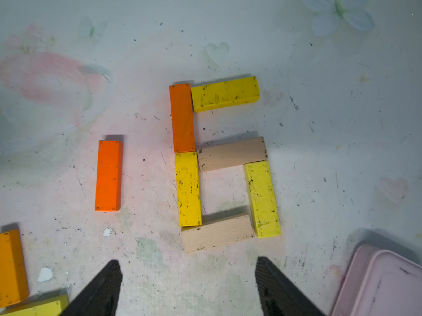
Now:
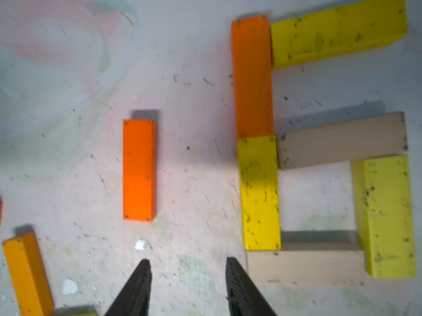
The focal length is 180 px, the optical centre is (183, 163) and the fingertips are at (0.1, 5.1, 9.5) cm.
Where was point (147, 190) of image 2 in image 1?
[113, 188]
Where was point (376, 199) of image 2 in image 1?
[254, 187]
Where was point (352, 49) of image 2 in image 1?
[234, 103]
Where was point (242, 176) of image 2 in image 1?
[177, 176]
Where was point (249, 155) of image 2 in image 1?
[180, 163]
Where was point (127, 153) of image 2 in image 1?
[101, 163]
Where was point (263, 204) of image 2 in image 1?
[189, 195]
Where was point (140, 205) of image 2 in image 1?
[108, 199]
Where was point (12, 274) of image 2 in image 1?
out of view
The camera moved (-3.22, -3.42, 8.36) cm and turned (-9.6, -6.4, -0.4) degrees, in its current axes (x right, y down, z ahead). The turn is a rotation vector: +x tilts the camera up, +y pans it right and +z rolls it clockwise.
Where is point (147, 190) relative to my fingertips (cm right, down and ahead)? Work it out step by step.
Same point in image 1: (113, 188)
Lens distortion: small
Corrected for the turn = (113, 188) rotated by (9.6, 6.4, 0.4) degrees = (136, 157)
Shift in y = 157 - 190 = -33 px
Pixels from centre = 157 - 163 = -6 px
Depth = (focal length * move down - pixels from centre * move ahead) / shift = (180 * (-3.42) - (-6) * 8.36) / (-33) = (-615.6 - (-50.16)) / (-33) = -565.44 / (-33) = 17.1 cm
Right of the camera ≈ -3.5 cm
Down from the camera ≈ 2.4 cm
From the fingertips = (right, down, depth) - fingertips = (-3.5, 2.4, 17.1) - (0.1, 5.1, 9.5) = (-3.6, -2.7, 7.6) cm
Would the fingertips close on that exact spot? no
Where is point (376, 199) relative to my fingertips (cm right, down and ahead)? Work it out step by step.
Same point in image 1: (254, 187)
Lens distortion: small
Corrected for the turn = (254, 187) rotated by (9.6, 6.4, 0.4) degrees = (278, 158)
Shift in x = 278 - 376 = -98 px
Pixels from centre = 278 - 183 = 95 px
Depth = (focal length * move right - pixels from centre * move ahead) / shift = (180 * (-3.22) - 95 * 8.36) / (-98) = (-579.6 - 794.2) / (-98) = -1373.8 / (-98) = 14.0 cm
Right of the camera ≈ 15.1 cm
Down from the camera ≈ 2.6 cm
From the fingertips = (right, down, depth) - fingertips = (15.1, 2.6, 14.0) - (0.1, 5.1, 9.5) = (15.0, -2.5, 4.5) cm
Would the fingertips close on that exact spot? no
